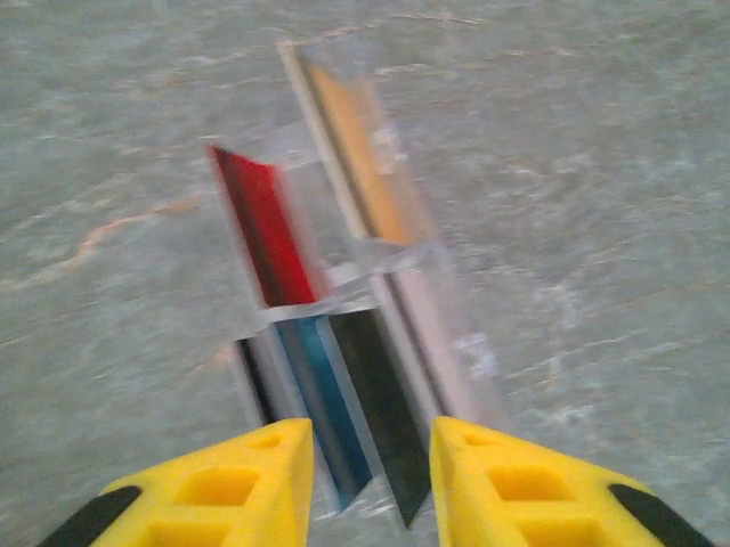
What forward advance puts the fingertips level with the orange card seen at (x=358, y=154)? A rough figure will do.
0.22 metres
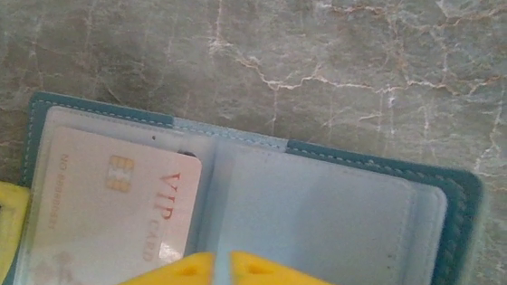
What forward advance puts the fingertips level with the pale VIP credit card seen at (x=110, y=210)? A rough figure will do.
0.03 metres
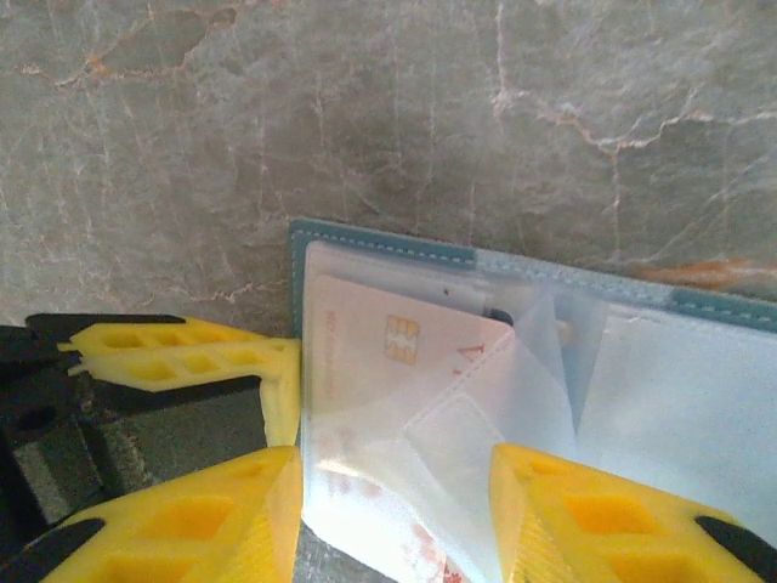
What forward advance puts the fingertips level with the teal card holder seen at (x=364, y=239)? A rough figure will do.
0.06 metres
